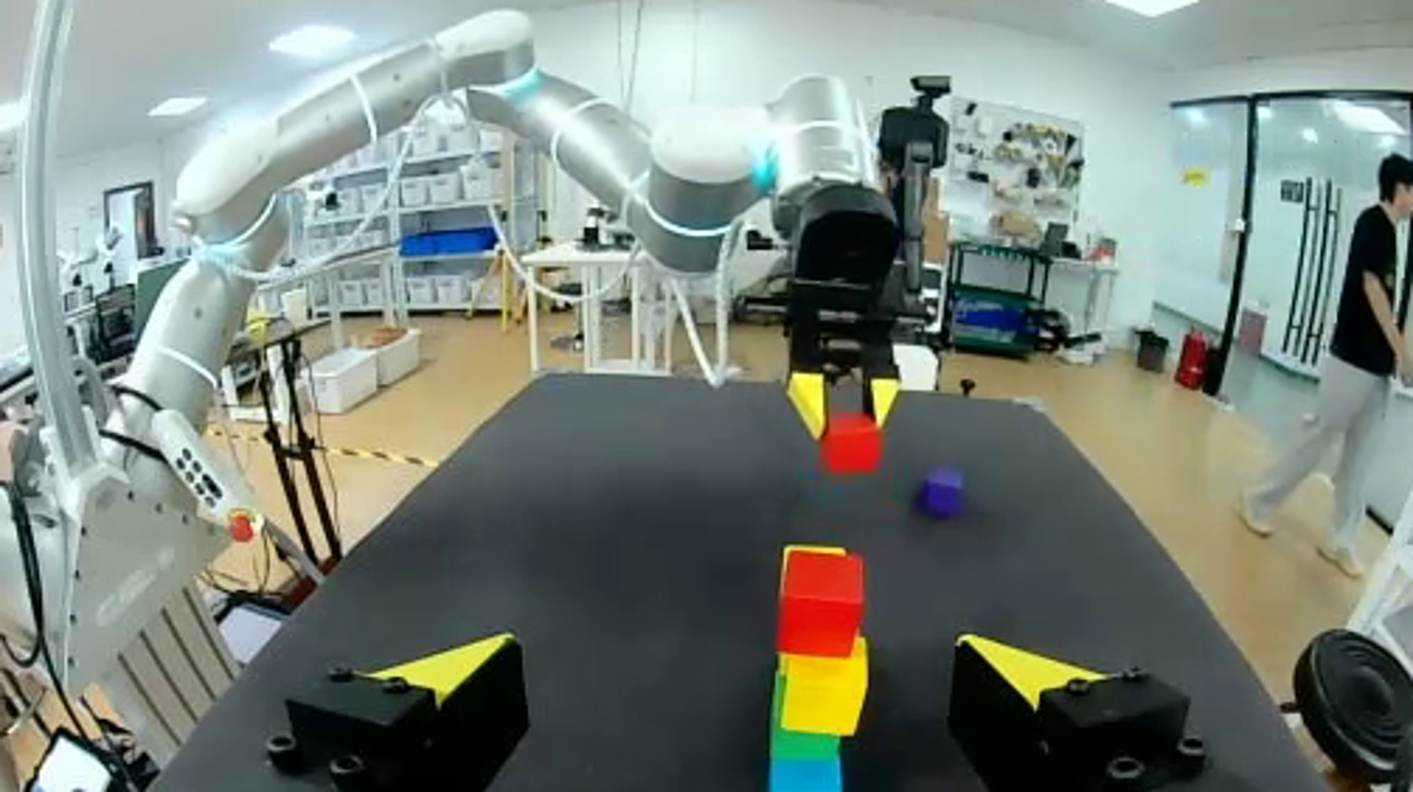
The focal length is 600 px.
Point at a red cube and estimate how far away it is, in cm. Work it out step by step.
Position in the image: (827, 582)
Edge pixels: (816, 656), (827, 556)
Span in pixels = √((827 - 816)² + (656 - 556)²) = 101 px
Real span ≈ 3.9 cm
Depth = focal length · real span / span in pixels = 600 · 3.9 / 101 = 23.2 cm
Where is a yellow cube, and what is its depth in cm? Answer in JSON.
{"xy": [827, 689], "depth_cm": 20.8}
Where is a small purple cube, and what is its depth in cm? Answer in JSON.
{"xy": [945, 487], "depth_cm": 48.3}
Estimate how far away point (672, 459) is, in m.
0.563
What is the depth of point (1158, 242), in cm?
406.3
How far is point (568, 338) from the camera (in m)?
3.714
